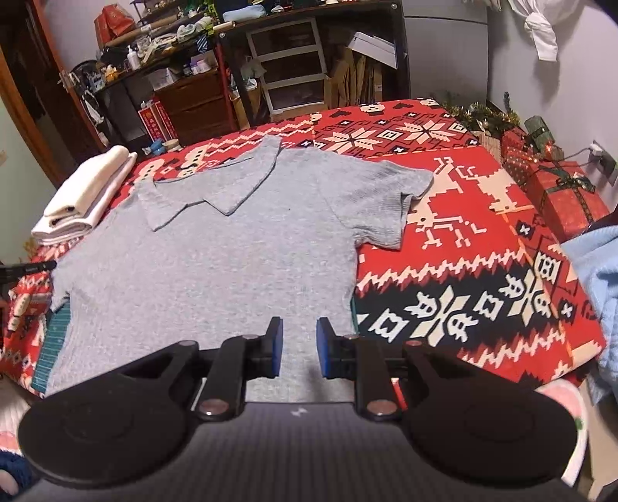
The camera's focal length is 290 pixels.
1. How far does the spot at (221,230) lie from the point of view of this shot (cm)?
about 37.6 centimeters
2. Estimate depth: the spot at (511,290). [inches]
about 9.0 inches
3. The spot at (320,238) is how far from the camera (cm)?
about 32.1 centimeters
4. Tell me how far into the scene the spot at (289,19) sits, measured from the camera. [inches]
about 50.7 inches
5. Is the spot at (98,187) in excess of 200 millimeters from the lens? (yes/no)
yes
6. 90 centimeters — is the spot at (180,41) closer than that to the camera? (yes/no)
no
